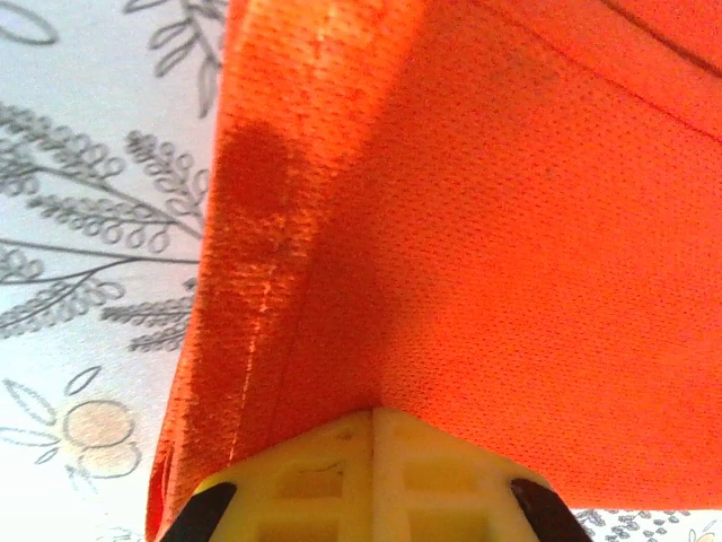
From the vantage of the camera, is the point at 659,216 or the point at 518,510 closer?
the point at 518,510

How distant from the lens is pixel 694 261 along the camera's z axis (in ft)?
0.32

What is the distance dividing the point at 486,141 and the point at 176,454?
3.06 inches

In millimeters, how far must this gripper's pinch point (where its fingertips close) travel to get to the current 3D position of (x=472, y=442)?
23

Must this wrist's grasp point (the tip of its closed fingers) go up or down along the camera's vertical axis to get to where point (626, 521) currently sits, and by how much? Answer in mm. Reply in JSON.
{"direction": "down", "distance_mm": 46}

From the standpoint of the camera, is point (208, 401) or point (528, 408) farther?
point (528, 408)

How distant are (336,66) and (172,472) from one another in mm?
76

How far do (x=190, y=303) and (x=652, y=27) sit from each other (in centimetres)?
9.1

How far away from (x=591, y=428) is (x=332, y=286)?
0.249 ft

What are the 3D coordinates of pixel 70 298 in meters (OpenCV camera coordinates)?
(-0.045, 0.004, 0.067)

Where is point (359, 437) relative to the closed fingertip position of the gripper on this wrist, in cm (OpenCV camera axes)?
(-0.3, -0.5, -1.6)

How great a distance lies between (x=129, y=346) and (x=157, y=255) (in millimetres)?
17

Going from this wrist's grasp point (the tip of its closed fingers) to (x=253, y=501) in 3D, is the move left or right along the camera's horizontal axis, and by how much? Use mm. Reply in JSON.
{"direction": "left", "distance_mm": 17}

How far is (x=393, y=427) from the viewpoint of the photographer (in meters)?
0.08

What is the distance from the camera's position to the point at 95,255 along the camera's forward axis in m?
0.07

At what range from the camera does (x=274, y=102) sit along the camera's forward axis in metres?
0.07

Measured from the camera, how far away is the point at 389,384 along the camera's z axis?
0.09 metres

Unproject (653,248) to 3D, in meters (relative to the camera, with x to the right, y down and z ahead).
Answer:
(0.061, -0.005, 0.092)

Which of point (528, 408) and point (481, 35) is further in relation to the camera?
point (528, 408)

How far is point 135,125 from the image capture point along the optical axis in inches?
2.43

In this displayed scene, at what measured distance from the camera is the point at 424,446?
0.07 m

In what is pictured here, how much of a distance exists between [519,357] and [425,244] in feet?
0.11

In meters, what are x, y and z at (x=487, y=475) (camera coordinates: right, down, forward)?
(0.018, 0.030, 0.064)

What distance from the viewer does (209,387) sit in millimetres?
74

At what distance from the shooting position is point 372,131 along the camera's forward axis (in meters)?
0.07
